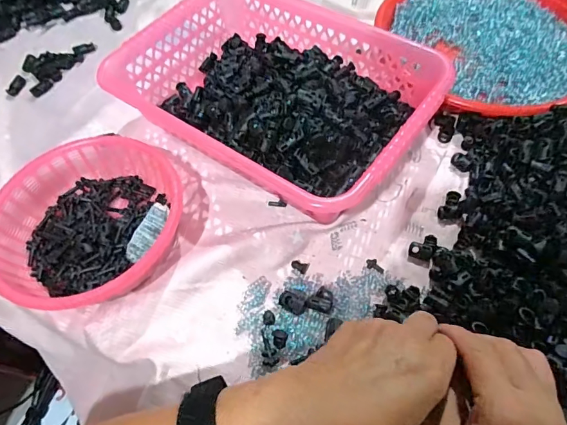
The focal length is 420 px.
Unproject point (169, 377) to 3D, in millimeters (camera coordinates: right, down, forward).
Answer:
(-91, 132, 329)

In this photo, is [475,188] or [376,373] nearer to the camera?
[376,373]

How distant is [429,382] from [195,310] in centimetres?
19.8

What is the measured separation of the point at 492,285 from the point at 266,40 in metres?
0.37

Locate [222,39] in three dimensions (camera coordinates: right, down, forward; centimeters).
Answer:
(-7.7, -21.8, 52.7)

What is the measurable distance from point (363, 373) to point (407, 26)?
17.22 inches

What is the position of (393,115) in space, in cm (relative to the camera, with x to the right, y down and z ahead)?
(11.1, -9.7, 41.8)

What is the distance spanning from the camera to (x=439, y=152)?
42.9cm

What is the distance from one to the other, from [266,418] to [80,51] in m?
0.54

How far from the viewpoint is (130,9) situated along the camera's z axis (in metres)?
0.61

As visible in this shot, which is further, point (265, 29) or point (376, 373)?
point (265, 29)

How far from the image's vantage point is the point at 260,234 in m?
0.38

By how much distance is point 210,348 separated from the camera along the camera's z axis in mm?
340

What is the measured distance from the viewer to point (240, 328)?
0.35 m

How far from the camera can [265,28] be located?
1.656ft

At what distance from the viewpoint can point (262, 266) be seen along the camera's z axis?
37.2 centimetres

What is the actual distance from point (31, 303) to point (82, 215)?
0.11 metres

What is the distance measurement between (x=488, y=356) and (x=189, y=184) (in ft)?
1.01

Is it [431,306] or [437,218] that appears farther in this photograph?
[437,218]

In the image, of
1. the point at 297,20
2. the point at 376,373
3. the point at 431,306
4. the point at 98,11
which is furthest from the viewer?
the point at 98,11

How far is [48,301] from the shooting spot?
328 millimetres

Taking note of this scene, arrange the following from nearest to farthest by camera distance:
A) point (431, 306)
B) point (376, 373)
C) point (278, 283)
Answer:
point (376, 373) < point (431, 306) < point (278, 283)

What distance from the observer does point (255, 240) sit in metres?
0.38
